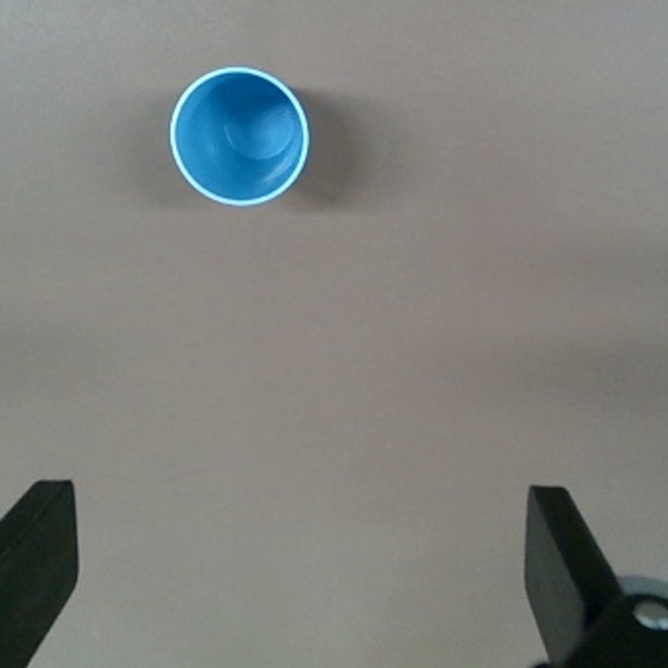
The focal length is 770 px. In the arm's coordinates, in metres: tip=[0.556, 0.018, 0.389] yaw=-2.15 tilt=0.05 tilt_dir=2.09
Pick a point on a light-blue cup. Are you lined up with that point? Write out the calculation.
Light-blue cup: pixel (238, 125)
Spot straight below the gripper: (352, 217)
Error right in the image ≈ -0.076 m
Error up in the image ≈ 0.067 m
Image right, in the arm's axes = (cos(yaw), sin(yaw)) = (cos(-2.15), sin(-2.15)) = (-0.547, -0.837)
Image up, in the arm's axes = (-sin(yaw), cos(yaw)) = (0.837, -0.547)
Move = error right × image right + error up × image up = -0.076 × (-0.547, -0.837) + 0.067 × (0.837, -0.547) = (0.098, 0.027) m
New position = tip + move = (0.556, 0.018) + (0.098, 0.027) = (0.654, 0.045) m
Distance to move = √(0.098² + 0.027²) = 0.102 m
Lined up (within 0.02 m)? 0.102 ≥ 0.02, so no
